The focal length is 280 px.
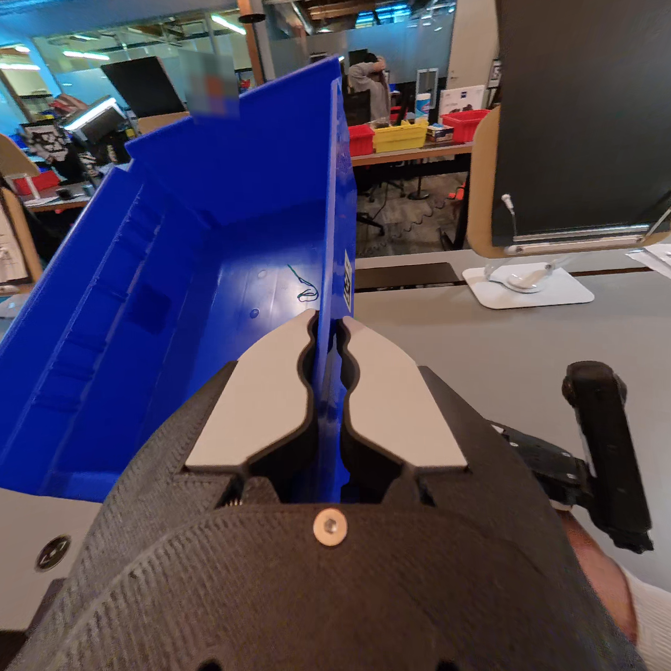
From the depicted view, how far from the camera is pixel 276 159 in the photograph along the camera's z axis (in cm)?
27.1

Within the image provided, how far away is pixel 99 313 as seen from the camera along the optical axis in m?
0.221

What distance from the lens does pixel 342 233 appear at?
16.5 cm

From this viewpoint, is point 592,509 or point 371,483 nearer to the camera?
point 371,483

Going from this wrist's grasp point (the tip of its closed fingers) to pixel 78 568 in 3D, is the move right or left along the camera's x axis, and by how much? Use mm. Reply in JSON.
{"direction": "left", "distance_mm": 43}

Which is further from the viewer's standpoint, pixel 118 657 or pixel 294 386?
pixel 294 386

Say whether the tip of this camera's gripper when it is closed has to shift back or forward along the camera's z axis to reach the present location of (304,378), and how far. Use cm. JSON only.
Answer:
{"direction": "back", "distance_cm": 5.6}

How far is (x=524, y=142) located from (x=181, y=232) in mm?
531

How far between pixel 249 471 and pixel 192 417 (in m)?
0.024

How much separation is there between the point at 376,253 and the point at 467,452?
2.442 m

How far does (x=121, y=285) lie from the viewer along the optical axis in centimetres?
24.0

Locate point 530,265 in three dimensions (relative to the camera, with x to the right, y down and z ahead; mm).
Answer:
(478, -172, 691)

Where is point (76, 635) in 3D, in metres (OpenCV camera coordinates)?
(-0.036, 0.042, 0.039)

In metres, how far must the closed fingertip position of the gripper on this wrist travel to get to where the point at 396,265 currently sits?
0.672

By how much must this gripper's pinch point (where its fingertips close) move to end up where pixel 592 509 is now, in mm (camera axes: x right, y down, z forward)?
(185, 133, 57)

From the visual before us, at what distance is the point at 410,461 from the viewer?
2.54 inches

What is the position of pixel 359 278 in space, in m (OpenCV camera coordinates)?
(0.064, -0.150, 0.737)

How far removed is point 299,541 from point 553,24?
28.03 inches

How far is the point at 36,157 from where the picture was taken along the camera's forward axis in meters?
2.567

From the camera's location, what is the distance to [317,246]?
27.0cm

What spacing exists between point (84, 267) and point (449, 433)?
10.97 inches

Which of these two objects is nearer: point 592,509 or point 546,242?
point 592,509

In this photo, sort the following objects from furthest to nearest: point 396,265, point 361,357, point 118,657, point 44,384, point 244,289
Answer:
point 396,265 > point 244,289 > point 44,384 > point 361,357 > point 118,657

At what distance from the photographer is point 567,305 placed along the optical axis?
0.578m

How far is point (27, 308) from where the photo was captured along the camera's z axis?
0.185 metres

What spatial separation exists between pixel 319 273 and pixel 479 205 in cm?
38.6

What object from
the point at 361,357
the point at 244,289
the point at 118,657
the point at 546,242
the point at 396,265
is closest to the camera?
the point at 118,657
